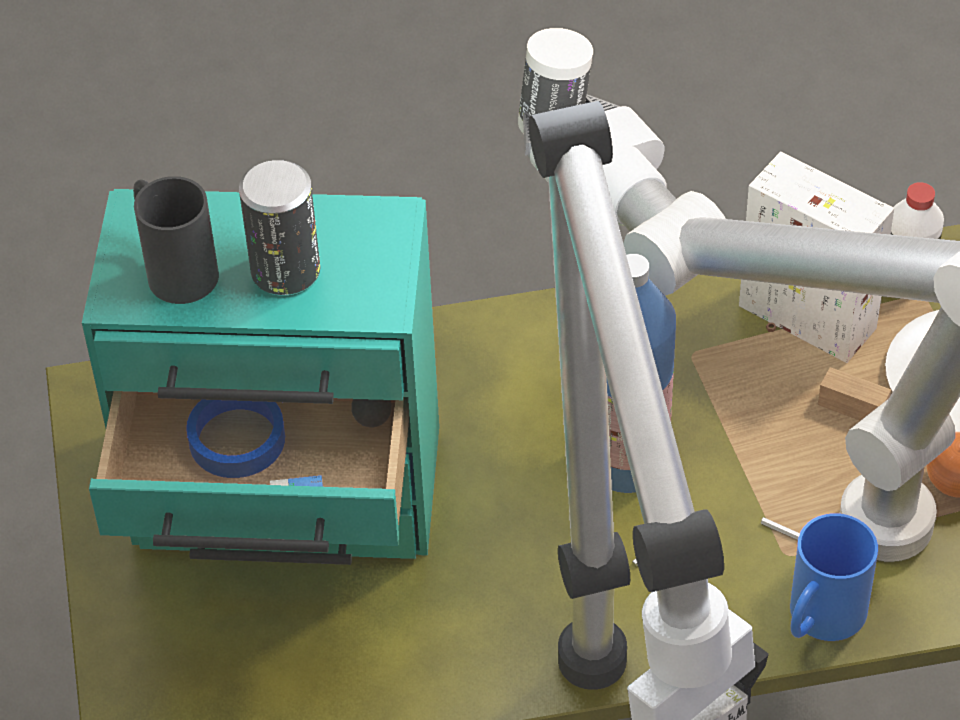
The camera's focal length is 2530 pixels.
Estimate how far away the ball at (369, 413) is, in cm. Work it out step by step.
Physical size ≈ 3.7 cm
Edge pixels: (352, 413), (390, 413)
Size in the image = 390 - 352 = 38 px
Distance from the camera = focal length · physical size / size in the image = 2530 · 3.7 / 38 = 246.3 cm
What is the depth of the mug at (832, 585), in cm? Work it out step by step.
Physical size ≈ 13.1 cm
Edge pixels: (826, 640), (841, 514)
Size in the image = √((841 - 826)² + (640 - 514)²) = 127 px
Distance from the camera = focal length · physical size / size in the image = 2530 · 13.1 / 127 = 261.0 cm
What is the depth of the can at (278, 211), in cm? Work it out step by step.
Physical size ≈ 13.1 cm
Edge pixels: (271, 161), (290, 294)
Size in the image = √((290 - 271)² + (294 - 161)²) = 134 px
Distance from the camera = focal length · physical size / size in the image = 2530 · 13.1 / 134 = 247.3 cm
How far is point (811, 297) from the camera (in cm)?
272.7
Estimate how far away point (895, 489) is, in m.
2.492
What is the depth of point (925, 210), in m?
2.747
